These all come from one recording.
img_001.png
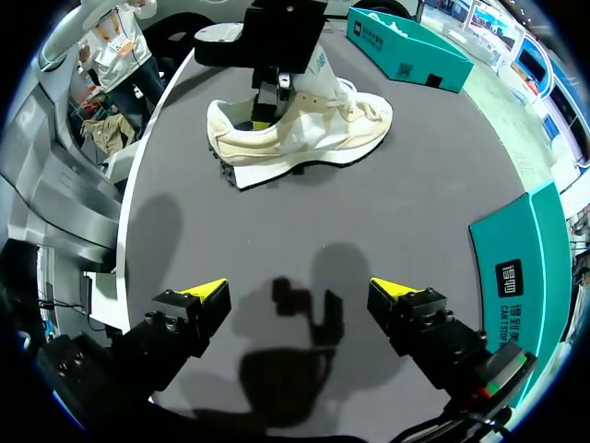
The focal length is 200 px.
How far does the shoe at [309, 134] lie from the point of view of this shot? 218 millimeters
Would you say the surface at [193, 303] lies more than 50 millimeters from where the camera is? yes
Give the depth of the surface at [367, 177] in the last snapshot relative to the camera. 279 millimeters
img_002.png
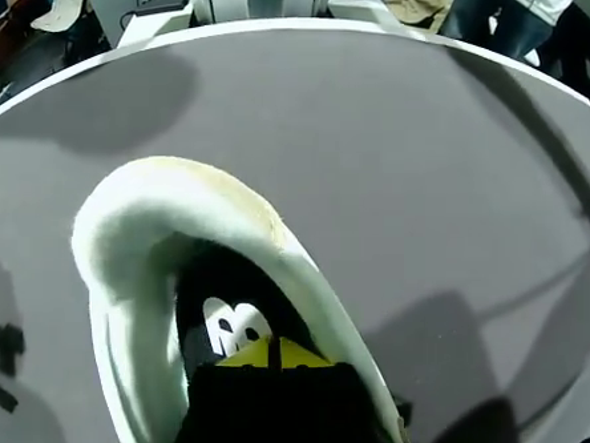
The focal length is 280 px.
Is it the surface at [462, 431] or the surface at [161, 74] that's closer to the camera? the surface at [462, 431]
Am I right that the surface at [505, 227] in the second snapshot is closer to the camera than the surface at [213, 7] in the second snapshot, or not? yes
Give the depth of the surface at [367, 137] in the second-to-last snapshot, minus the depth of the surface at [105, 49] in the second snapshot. -789 millimeters
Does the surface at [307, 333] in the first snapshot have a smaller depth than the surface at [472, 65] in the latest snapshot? yes
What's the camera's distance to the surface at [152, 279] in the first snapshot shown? 232 millimeters
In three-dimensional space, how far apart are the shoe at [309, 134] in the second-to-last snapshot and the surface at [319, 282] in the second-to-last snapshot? 179 millimeters
